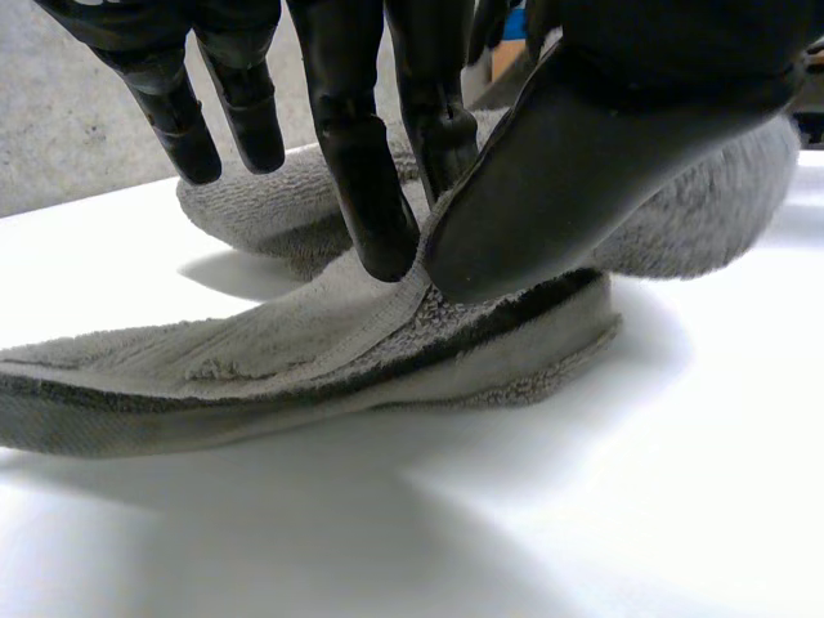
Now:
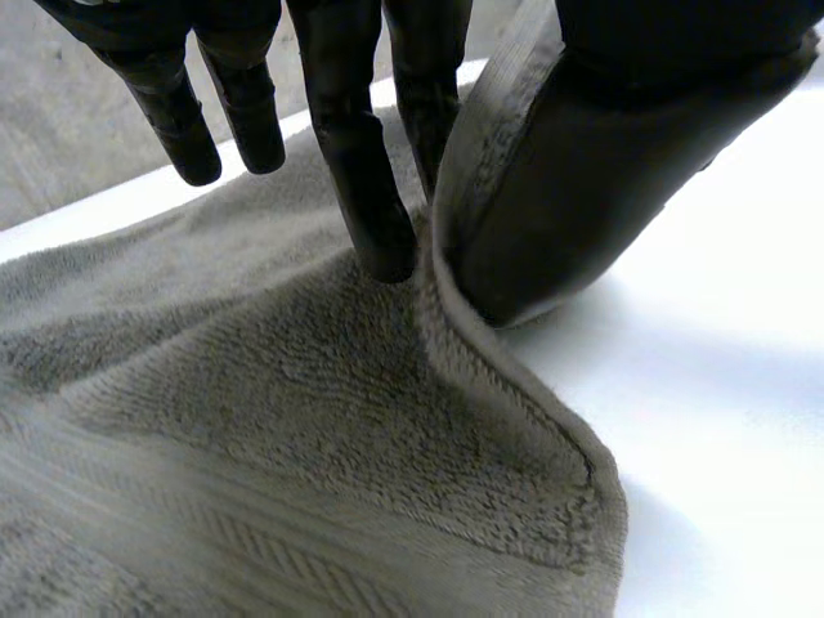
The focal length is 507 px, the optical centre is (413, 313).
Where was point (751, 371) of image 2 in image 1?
[707, 595]
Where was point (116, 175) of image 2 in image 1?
[3, 206]
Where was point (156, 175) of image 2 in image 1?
[54, 212]
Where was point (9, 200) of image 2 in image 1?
out of view
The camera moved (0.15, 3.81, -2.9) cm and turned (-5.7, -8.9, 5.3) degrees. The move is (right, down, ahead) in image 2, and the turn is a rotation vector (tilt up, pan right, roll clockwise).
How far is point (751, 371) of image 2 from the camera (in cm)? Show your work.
Match in image 1: (707, 595)
Lens distortion: small
Without the rotation = (707, 595) rotated by (5.7, 8.9, -5.3) degrees = (830, 526)
Shift in y = 526 - 371 = 155 px
Pixels from centre = 526 - 313 = 213 px
Depth = (focal length * move down - pixels from centre * move ahead) / shift = (507 * 3.81 - 213 * (-2.9)) / 155 = (1931.67 - (-617.7)) / 155 = 2549.37 / 155 = 16.4 cm
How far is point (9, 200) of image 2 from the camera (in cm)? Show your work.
Match in image 1: out of view, so can't triangulate
Depth: about 57.6 cm
